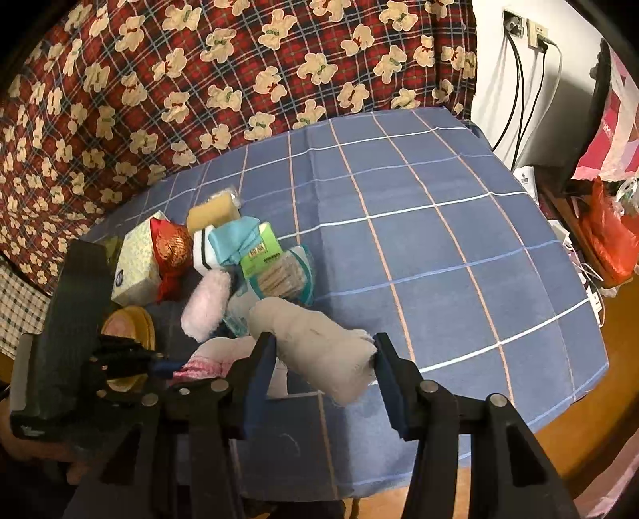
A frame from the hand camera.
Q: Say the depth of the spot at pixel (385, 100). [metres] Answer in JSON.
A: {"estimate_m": 0.405}
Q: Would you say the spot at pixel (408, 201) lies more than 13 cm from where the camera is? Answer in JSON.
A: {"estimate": true}
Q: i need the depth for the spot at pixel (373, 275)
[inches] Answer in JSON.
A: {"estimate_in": 9.8}
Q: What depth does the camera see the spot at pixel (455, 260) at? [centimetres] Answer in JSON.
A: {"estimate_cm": 23.8}
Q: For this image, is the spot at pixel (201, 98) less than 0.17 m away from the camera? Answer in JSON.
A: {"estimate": false}
